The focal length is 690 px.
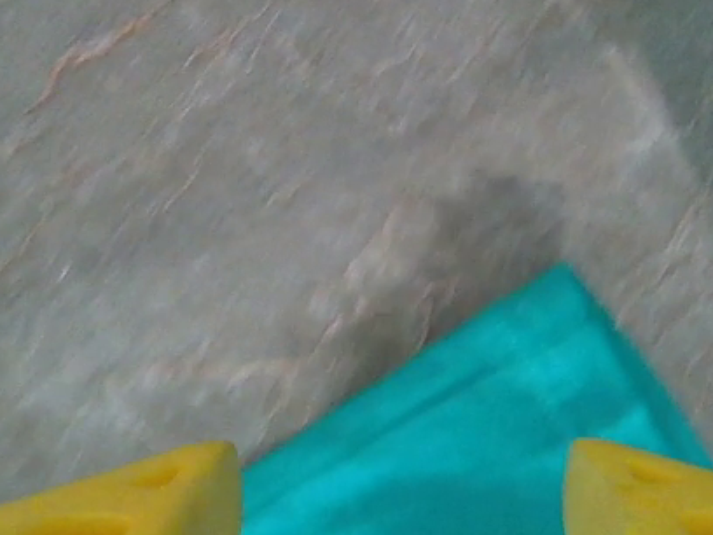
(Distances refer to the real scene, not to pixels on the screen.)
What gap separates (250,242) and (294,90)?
36 millimetres

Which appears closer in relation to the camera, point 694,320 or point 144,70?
point 694,320

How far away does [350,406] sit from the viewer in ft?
0.51

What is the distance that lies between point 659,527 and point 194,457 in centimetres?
5.3

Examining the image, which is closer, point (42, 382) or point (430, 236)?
point (430, 236)

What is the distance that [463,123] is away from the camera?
148mm

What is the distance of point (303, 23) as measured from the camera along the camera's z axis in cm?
15.3

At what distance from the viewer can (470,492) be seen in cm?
15.1

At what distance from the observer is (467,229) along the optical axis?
14.9cm

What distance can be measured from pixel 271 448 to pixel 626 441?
7.8cm

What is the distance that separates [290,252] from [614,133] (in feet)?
0.25

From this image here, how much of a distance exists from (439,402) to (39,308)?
0.324 feet

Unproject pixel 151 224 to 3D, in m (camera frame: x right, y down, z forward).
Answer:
(-0.048, -0.010, 0.164)

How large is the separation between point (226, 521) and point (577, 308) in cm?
8.6

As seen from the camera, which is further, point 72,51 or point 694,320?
point 72,51

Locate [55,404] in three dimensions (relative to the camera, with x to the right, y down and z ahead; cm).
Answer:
(-7.2, 3.3, 17.1)

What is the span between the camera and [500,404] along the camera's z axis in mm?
148

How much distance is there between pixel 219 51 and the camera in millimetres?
158

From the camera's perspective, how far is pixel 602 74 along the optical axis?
14.1cm

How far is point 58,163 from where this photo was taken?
0.17m

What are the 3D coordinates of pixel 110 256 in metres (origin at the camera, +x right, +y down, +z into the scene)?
(-0.058, -0.003, 0.166)
